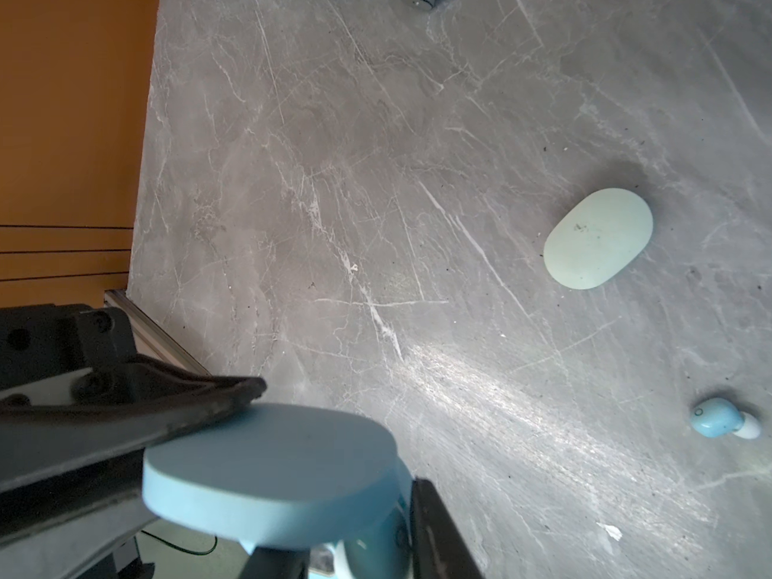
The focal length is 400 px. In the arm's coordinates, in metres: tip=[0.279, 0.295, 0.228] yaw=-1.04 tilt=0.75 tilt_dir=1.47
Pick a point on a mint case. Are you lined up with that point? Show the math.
Mint case: at (598, 239)
Where the gripper would land, going straight down: (548, 337)
Error right in the picture ~ 0.030 m
Error up in the picture ~ 0.060 m
Picture right, in the arm's axes = (cos(yaw), sin(yaw)) = (cos(-1.04), sin(-1.04)) = (0.506, -0.862)
Picture up, in the arm's axes = (-sin(yaw), cos(yaw)) = (0.862, 0.506)
Move = error right * picture right + error up * picture up = 0.030 * (0.506, -0.862) + 0.060 * (0.862, 0.506) = (0.067, 0.005) m
Goal = tip + move = (0.279, 0.295) + (0.067, 0.005) = (0.346, 0.300) m
Distance to move = sqrt(0.067**2 + 0.005**2) = 0.067 m
Lined up (within 0.02 m)? 0.067 >= 0.02, so no
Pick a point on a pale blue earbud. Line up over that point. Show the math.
Pale blue earbud: at (376, 562)
Where the gripper would land, going straight down: (548, 337)
Error right in the picture ~ 0.001 m
Error up in the picture ~ -0.019 m
Picture right, in the arm's axes = (cos(yaw), sin(yaw)) = (cos(-1.04), sin(-1.04)) = (0.506, -0.862)
Picture up, in the arm's axes = (-sin(yaw), cos(yaw)) = (0.862, 0.506)
Move = error right * picture right + error up * picture up = 0.001 * (0.506, -0.862) + (-0.019) * (0.862, 0.506) = (-0.016, -0.010) m
Goal = tip + move = (0.279, 0.295) + (-0.016, -0.010) = (0.263, 0.285) m
Distance to move = sqrt((-0.016)**2 + (-0.010)**2) = 0.019 m
Already lined up (within 0.02 m)? 0.019 < 0.02, so yes
